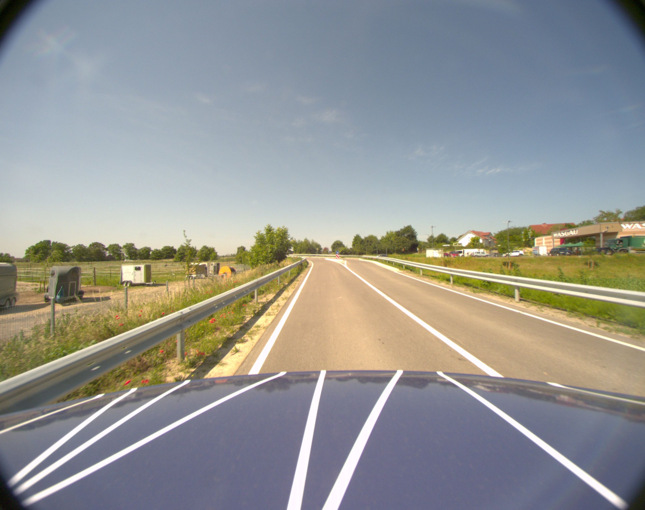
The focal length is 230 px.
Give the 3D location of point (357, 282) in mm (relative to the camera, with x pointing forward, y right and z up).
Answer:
(11729, 1757, -1308)

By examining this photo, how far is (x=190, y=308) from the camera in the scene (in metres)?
6.19

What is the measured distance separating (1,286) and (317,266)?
22.4 metres

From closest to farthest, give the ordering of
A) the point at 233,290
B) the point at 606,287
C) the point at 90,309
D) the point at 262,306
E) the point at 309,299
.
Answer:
the point at 262,306
the point at 309,299
the point at 233,290
the point at 90,309
the point at 606,287

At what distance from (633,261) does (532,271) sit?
13713 millimetres

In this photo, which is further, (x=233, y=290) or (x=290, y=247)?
(x=290, y=247)

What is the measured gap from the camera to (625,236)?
39999mm

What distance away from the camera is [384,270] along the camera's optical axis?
19.3 metres

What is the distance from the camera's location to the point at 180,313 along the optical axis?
6467 millimetres

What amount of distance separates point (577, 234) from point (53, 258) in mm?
89184

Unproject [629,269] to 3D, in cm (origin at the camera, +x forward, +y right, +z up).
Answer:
(3302, 4451, -175)

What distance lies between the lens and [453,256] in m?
45.6

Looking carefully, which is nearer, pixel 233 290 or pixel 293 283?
pixel 233 290

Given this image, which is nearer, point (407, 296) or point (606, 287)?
point (407, 296)

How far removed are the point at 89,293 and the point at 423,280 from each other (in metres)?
28.3

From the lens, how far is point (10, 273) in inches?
568

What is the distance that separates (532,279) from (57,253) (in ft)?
174

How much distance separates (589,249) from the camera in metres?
34.5

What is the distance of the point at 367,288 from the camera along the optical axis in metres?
9.98

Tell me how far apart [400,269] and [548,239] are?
3416 inches

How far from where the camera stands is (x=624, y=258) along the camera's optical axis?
35233 mm

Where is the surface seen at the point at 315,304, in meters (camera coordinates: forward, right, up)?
(7.28, -0.26, -1.52)

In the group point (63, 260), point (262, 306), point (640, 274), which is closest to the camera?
point (262, 306)
